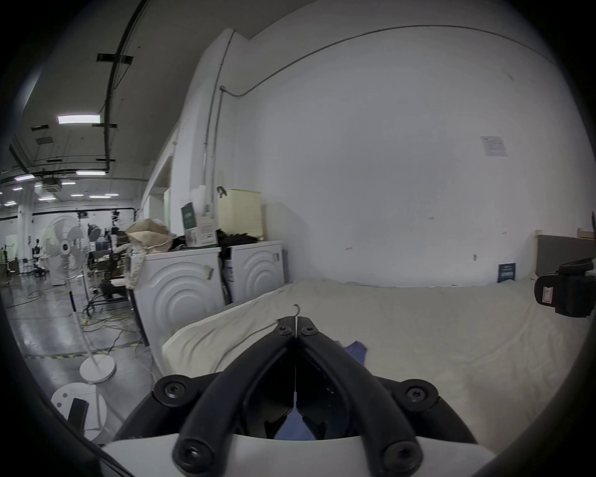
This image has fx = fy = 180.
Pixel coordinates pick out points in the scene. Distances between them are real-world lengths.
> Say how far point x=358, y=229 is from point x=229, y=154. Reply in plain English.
Close to 1.93 meters.
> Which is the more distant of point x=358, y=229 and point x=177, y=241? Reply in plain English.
Point x=358, y=229 is the farther one.
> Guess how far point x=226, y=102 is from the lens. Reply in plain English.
1.99 meters from the camera.
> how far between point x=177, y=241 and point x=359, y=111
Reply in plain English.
Close to 1.79 meters.
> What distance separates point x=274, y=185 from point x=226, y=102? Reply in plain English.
Estimated: 1.74 meters.
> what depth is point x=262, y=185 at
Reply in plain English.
I'd say 1.89 meters.
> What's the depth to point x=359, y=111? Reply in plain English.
Maybe 1.20 meters.
